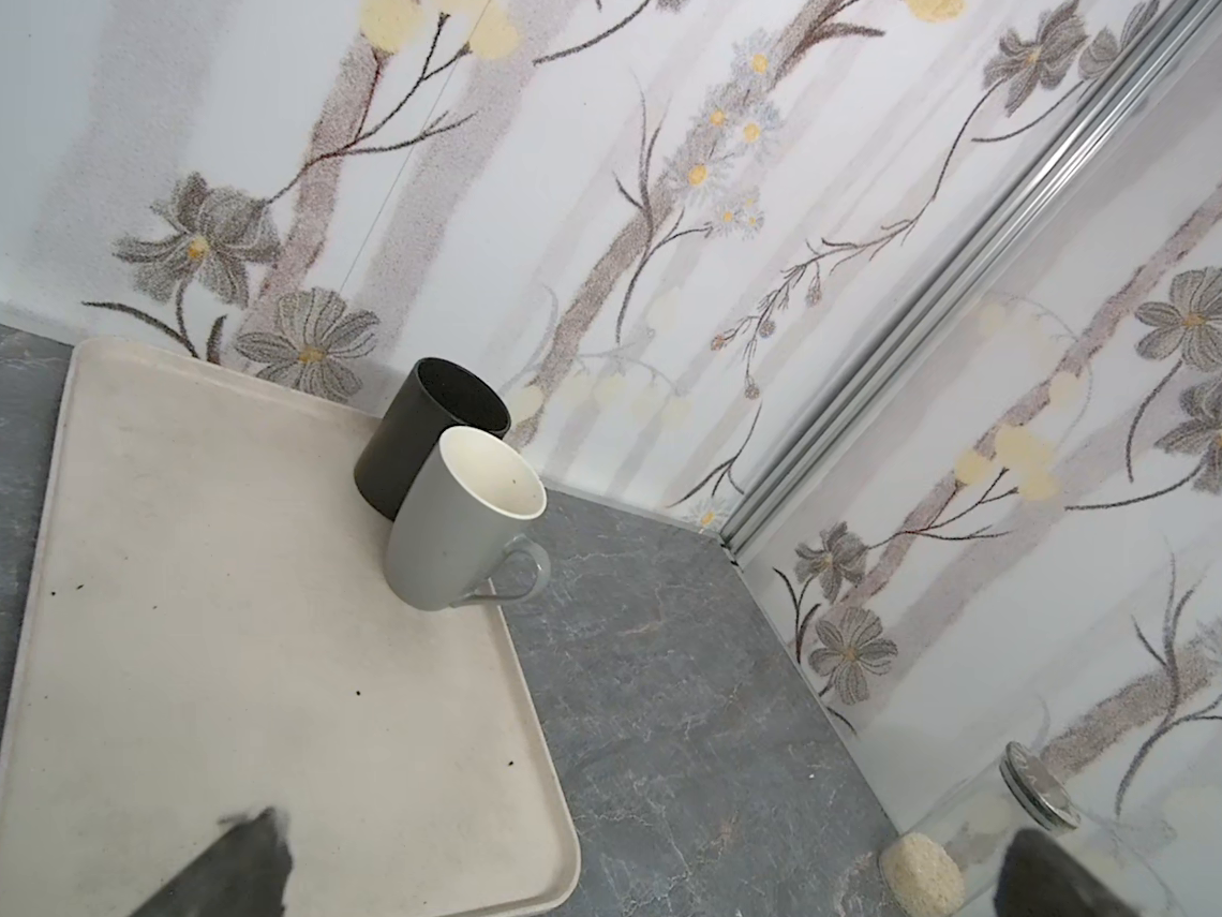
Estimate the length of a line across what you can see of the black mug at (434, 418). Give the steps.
True size ≈ 11.8 cm
Edge pixels: (355, 479), (483, 381)
Size in the image = √((483 − 355)² + (479 − 381)²) = 161 px
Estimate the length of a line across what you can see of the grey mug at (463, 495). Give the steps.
True size ≈ 11.2 cm
Edge pixels: (459, 426), (470, 601)
Size in the image = √((470 − 459)² + (601 − 426)²) = 175 px
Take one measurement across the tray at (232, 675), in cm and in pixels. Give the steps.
True size ≈ 27.5 cm
Edge pixels: (16, 663), (548, 757)
Size in the image = √((548 − 16)² + (757 − 663)²) = 540 px
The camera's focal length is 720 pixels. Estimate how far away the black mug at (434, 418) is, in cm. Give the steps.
Depth = focal length × true size ÷ size in the image = 720 × 11.8 ÷ 161 = 52.8 cm
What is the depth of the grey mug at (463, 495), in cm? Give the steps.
Depth = focal length × true size ÷ size in the image = 720 × 11.2 ÷ 175 = 46.1 cm
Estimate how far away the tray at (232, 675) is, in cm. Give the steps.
Depth = focal length × true size ÷ size in the image = 720 × 27.5 ÷ 540 = 36.7 cm
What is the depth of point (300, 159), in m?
0.510
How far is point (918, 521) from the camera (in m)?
0.838
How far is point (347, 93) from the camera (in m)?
0.499
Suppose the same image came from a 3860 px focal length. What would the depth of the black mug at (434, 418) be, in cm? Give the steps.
Depth = focal length × true size ÷ size in the image = 3860 × 11.8 ÷ 161 = 282.9 cm
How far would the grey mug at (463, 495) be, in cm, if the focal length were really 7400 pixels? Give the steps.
Depth = focal length × true size ÷ size in the image = 7400 × 11.2 ÷ 175 = 473.6 cm
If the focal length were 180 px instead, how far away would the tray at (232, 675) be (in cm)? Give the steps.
Depth = focal length × true size ÷ size in the image = 180 × 27.5 ÷ 540 = 9.2 cm
